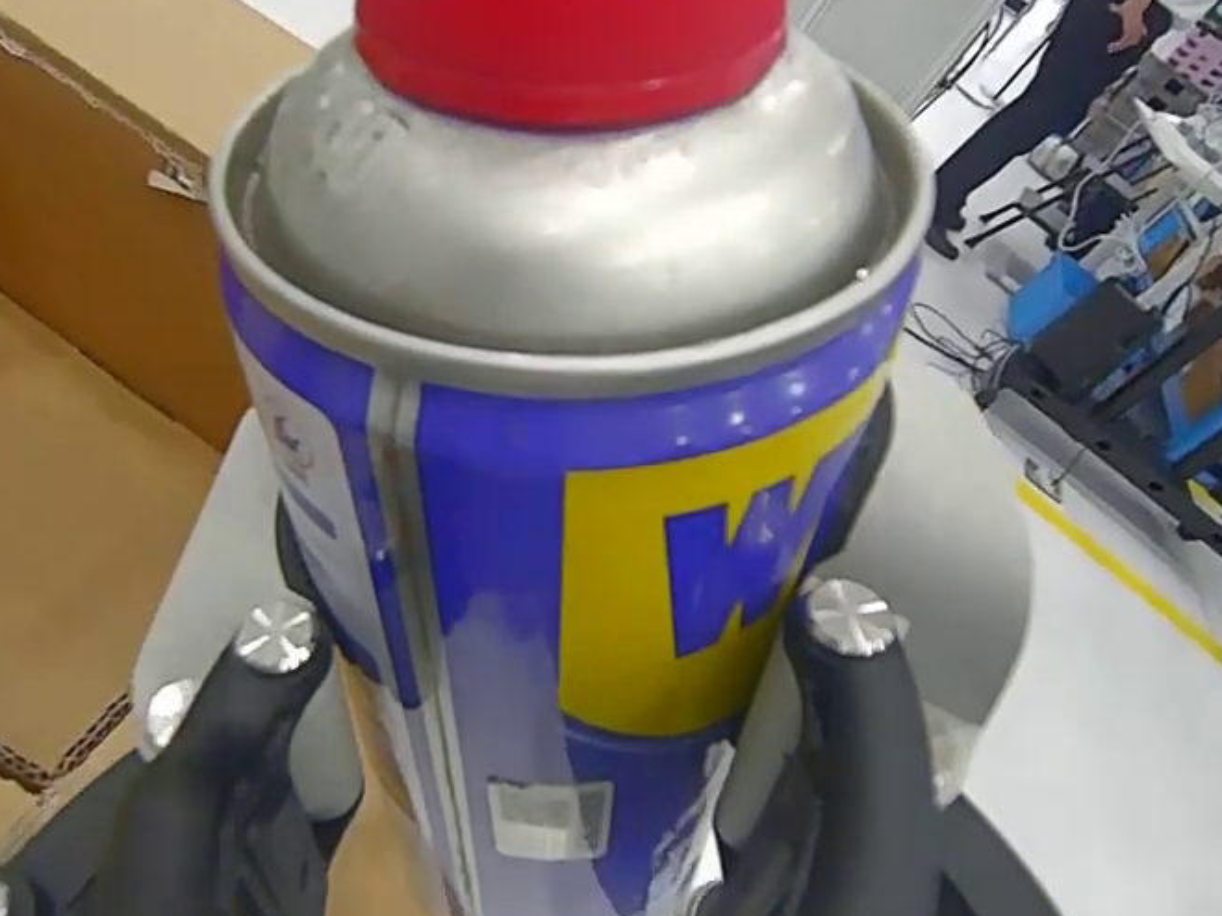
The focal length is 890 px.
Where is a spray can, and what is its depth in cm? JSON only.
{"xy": [570, 249], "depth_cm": 6.5}
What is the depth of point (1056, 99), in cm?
291.2
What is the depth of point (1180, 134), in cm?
249.2
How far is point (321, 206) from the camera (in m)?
0.072
